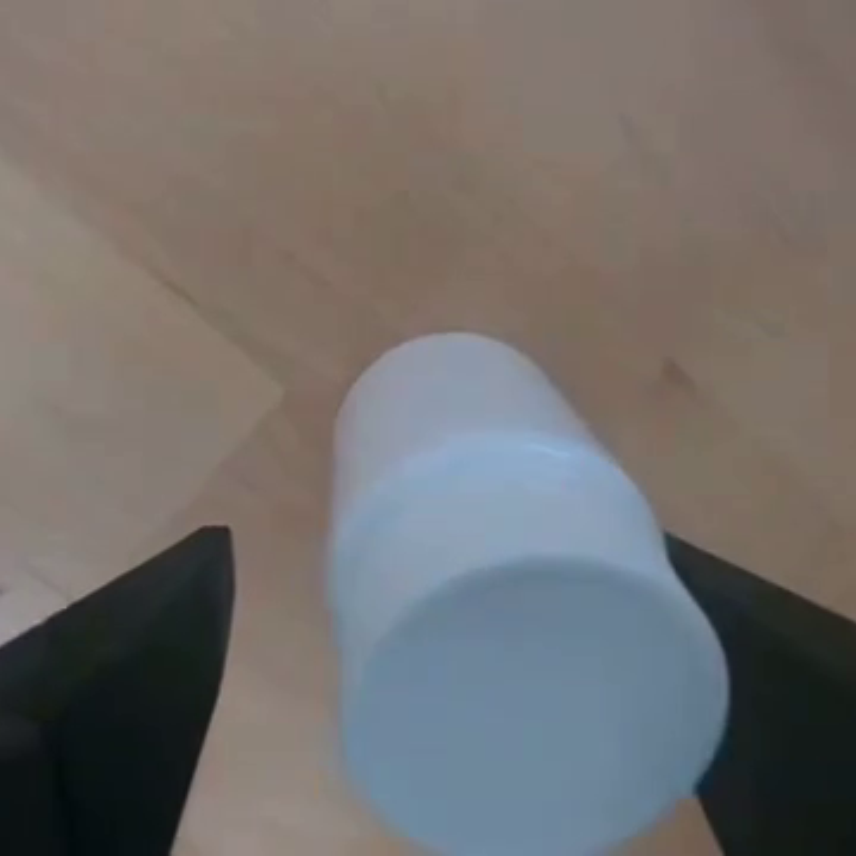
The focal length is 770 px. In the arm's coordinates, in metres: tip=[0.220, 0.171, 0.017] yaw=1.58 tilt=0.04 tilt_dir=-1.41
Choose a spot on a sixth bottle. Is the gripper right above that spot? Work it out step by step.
Sixth bottle: pixel (514, 621)
Spot straight below the gripper: (443, 555)
Error right in the picture ≈ 0.003 m
Error up in the picture ≈ 0.015 m (as if seen from straight overhead; perspective puts the point's pixel below the landing spot)
Picture right, in the arm's axes = (cos(yaw), sin(yaw)) = (cos(1.58), sin(1.58)) = (-0.009, 1.000)
Picture up, in the arm's axes = (-sin(yaw), cos(yaw)) = (-1.000, -0.009)
Move = error right * picture right + error up * picture up = 0.003 * (-0.009, 1.000) + 0.015 * (-1.000, -0.009) = (-0.015, 0.003) m
Target = tip + move = (0.220, 0.171) + (-0.015, 0.003) = (0.205, 0.174) m
Distance to move = sqrt((-0.015)^2 + 0.003^2) = 0.015 m
Lined up (within 0.02 m)? 0.015 < 0.02, so yes
